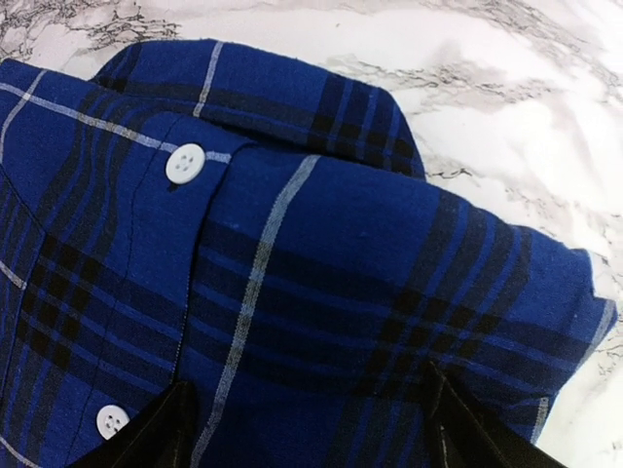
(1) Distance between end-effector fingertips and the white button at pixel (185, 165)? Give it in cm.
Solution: 7.9 cm
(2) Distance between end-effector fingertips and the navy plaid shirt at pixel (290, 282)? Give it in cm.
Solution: 3.9 cm
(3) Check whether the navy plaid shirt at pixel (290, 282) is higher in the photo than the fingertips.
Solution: yes
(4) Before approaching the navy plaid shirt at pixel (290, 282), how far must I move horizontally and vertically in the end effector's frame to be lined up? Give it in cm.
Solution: 0.4 cm left, 3.8 cm up
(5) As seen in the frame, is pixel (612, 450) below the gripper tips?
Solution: yes
